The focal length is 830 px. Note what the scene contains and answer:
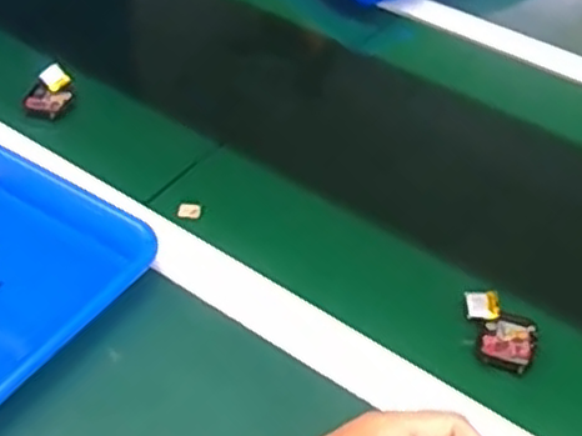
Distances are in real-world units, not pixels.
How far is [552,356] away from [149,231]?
0.922 ft

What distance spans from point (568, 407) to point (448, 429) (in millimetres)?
139

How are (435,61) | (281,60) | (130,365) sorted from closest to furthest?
(130,365) → (435,61) → (281,60)

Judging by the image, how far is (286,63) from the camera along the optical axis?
1.455 metres

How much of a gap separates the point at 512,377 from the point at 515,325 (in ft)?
0.115

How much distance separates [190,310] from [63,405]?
0.320 ft

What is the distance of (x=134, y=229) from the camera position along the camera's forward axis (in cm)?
56.7

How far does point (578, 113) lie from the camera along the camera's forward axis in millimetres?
877

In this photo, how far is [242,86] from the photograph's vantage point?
1.504 m

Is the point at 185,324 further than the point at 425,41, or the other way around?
the point at 425,41

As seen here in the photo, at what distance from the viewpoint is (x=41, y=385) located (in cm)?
50.8

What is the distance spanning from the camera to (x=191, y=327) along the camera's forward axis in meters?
0.546

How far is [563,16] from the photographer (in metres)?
0.887

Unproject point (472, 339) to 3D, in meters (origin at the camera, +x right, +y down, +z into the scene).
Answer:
(0.121, 0.081, 0.559)

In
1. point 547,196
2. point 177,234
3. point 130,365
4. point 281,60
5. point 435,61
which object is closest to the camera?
point 130,365

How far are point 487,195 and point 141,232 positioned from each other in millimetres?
385

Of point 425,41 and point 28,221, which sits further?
point 425,41

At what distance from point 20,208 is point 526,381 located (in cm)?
37.1

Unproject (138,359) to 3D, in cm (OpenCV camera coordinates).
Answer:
(-9.6, 8.8, 53.2)

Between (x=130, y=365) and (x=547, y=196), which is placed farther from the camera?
(x=547, y=196)

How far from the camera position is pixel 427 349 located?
1.849 ft

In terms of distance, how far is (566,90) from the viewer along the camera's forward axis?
878 mm

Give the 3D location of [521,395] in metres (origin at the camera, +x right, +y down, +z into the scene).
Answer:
(0.146, 0.112, 0.530)
